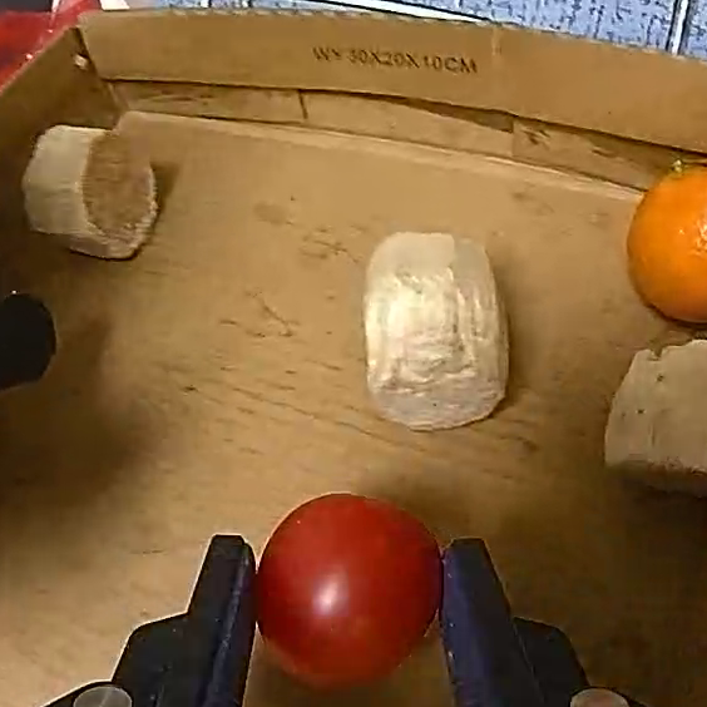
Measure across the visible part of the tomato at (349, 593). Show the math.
Real size: about 3.0 cm
Edge pixels: (349, 494), (349, 686)
Apparent size = 686 - 494 = 192 px
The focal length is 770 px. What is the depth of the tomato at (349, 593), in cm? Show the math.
Distance = focal length * real size / apparent size = 770 * 3.0 / 192 = 12.0 cm
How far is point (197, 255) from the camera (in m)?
0.193
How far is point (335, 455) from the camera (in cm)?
15.5
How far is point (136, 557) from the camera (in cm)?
15.2
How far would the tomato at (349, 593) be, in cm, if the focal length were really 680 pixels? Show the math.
Distance = focal length * real size / apparent size = 680 * 3.0 / 192 = 10.6 cm
